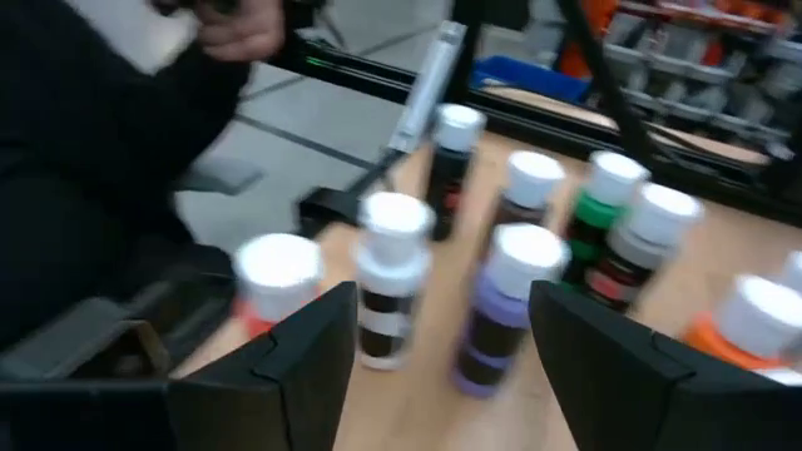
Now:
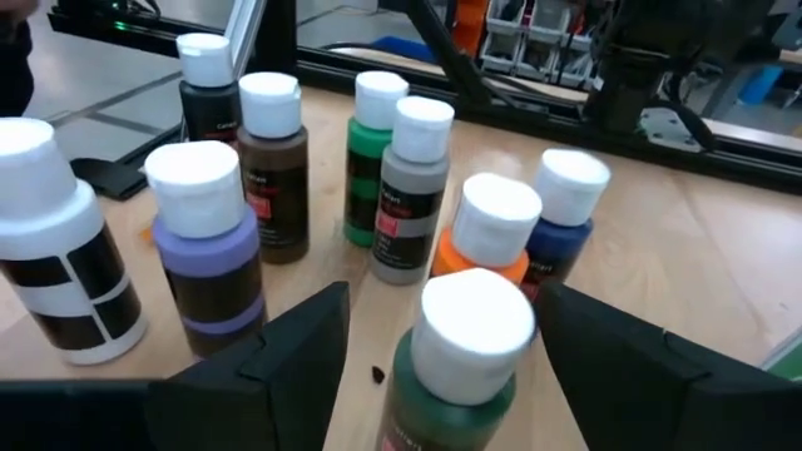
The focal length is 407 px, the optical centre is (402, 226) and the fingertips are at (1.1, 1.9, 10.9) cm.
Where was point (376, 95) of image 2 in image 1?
[614, 178]
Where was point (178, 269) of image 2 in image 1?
[495, 318]
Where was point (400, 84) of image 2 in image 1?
[636, 170]
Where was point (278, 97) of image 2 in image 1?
[547, 178]
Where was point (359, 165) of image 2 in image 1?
[580, 230]
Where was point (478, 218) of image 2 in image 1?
[762, 318]
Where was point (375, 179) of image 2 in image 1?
[595, 245]
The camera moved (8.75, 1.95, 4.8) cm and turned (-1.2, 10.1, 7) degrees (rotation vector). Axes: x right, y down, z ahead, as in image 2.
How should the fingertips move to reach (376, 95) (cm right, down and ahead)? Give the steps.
Same point in image 1: (614, 178)
Lens distortion: small
Without the rotation = (614, 178) rotated by (1.2, -10.1, -7) degrees = (523, 153)
Shift in x = 523 - 376 = 147 px
Pixels from centre = 523 - 402 = 121 px
Depth = (focal length × move right - pixels from centre × move ahead) / shift = (407 × 8.75 - 121 × 4.8) / 147 = (3561.25 - 580.8) / 147 = 2980.45 / 147 = 20.3 cm
Right of the camera = (x - centre x) × depth / focal length = (376 - 402) × 20.3 / 407 = -1.3 cm
Down from the camera = (y - centre y) × depth / focal length = (95 - 226) × 20.3 / 407 = -6.5 cm
From the fingertips = (right, down, depth) - fingertips = (-1.3, -6.5, 20.3) - (1.1, 1.9, 10.9) = (-2.4, -8.4, 9.4) cm
Is that point where the fingertips would close? no
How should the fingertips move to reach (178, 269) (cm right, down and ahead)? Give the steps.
Same point in image 1: (495, 318)
Lens distortion: small
Without the rotation = (495, 318) rotated by (1.2, -10.1, -7) degrees = (431, 299)
Shift in x = 431 - 178 = 253 px
Pixels from centre = 431 - 402 = 29 px
Depth = (focal length × move right - pixels from centre × move ahead) / shift = (407 × 8.75 - 29 × 4.8) / 253 = (3561.25 - 139.2) / 253 = 3422.05 / 253 = 13.5 cm
Right of the camera = (x - centre x) × depth / focal length = (178 - 402) × 13.5 / 407 = -7.4 cm
Down from the camera = (y - centre y) × depth / focal length = (269 - 226) × 13.5 / 407 = 1.4 cm
From the fingertips = (right, down, depth) - fingertips = (-7.4, 1.4, 13.5) - (1.1, 1.9, 10.9) = (-8.5, -0.5, 2.6) cm
Is that point where the fingertips would close? no
